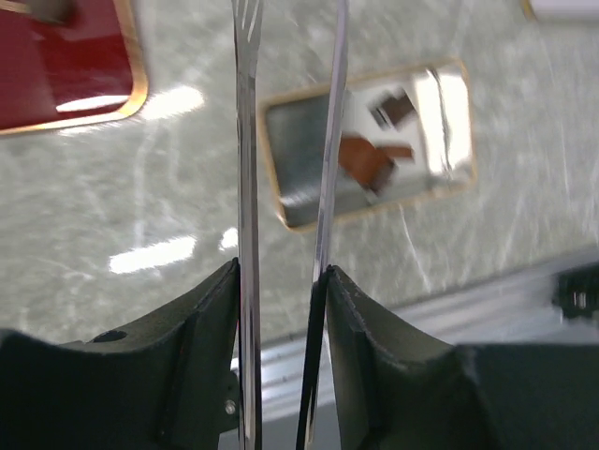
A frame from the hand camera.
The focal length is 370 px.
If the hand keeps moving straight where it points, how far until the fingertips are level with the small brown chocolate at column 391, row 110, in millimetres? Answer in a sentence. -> Measured along the approach axis, the fingertips are short of the small brown chocolate at column 391, row 110 by 231 mm.
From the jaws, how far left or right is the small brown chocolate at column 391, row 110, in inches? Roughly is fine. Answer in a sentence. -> Lining my fingers up with the small brown chocolate at column 391, row 110 takes a sideways move of 4 in right.
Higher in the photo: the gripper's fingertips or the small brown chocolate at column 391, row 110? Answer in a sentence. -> The small brown chocolate at column 391, row 110 is higher in the photo.
